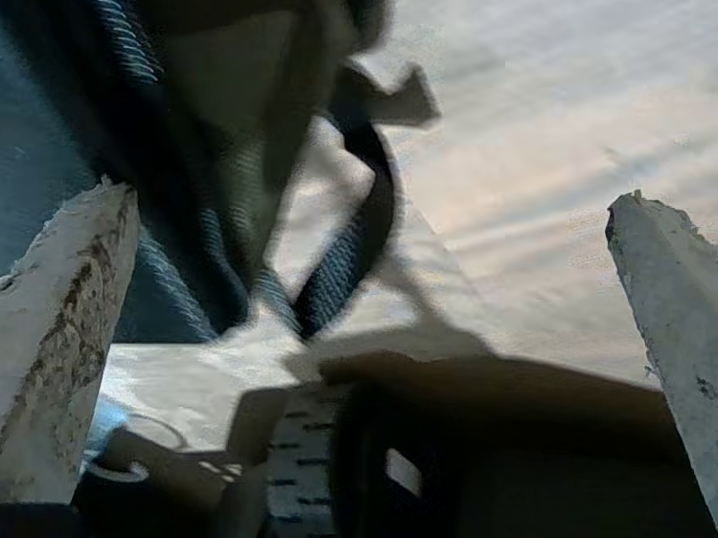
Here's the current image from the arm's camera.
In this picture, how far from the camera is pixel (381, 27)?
Close to 25.1 cm.
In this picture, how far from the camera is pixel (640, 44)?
Close to 24.3 cm.
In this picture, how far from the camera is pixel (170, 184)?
Close to 11.5 cm.
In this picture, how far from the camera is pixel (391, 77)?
Close to 27.3 cm.
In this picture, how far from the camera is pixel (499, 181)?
Close to 31.6 cm.
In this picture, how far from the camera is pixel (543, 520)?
Close to 41.7 cm.
